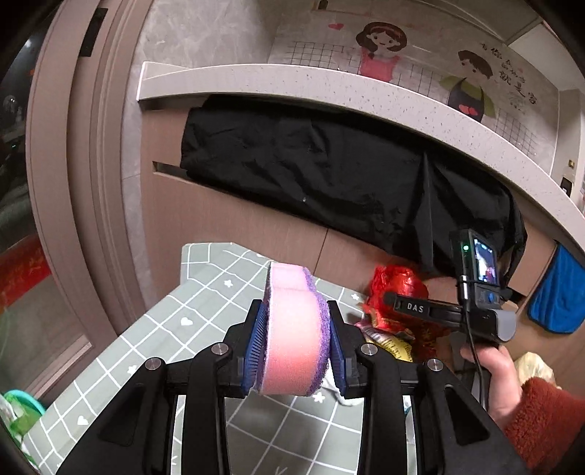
Q1. Find the distance between the pink sponge and the camera. (in cm) Roughly is fine.
A1. 9 cm.

Q2. Tell me: point x=107, y=319 or the pale speckled shelf at pixel x=293, y=84, which is nearer the camera?
A2. The pale speckled shelf at pixel x=293, y=84.

